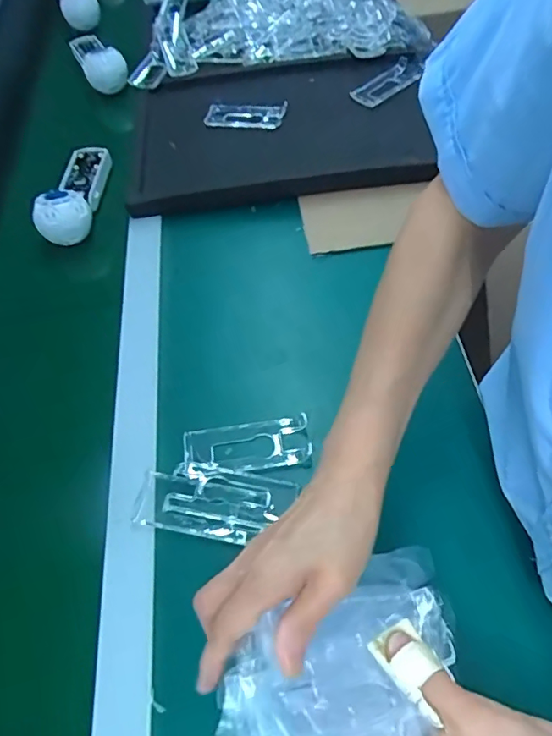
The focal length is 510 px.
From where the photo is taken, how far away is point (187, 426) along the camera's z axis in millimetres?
461

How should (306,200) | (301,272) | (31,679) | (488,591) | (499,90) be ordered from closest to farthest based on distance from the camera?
(499,90), (488,591), (301,272), (306,200), (31,679)

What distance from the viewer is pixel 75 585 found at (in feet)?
2.64

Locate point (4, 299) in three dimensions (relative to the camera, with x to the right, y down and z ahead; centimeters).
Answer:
(-32.9, -8.4, 62.1)

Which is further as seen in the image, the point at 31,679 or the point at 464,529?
the point at 31,679

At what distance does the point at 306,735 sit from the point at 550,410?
207 mm

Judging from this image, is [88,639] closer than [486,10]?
No

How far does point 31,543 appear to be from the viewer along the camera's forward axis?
77.7 centimetres

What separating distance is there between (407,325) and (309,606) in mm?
171

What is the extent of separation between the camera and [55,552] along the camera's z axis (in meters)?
0.79

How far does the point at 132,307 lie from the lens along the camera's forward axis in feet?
2.08

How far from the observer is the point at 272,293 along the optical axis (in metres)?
0.55

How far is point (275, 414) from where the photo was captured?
466 mm

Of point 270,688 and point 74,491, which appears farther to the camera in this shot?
point 74,491

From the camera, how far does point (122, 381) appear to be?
1.856 ft

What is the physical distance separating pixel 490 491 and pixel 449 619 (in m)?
0.14

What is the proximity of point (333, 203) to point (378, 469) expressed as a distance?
41.4 cm

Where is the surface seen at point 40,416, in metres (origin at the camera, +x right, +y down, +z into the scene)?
(-0.337, 0.070, 0.731)

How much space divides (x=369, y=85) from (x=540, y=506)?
0.63 m

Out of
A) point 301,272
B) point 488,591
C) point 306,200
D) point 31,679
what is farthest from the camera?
point 31,679

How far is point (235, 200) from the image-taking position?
63.3 centimetres

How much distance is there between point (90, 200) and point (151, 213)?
3.56 inches

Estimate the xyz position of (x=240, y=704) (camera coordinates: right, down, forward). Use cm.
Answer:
(-1.8, 17.0, 25.9)
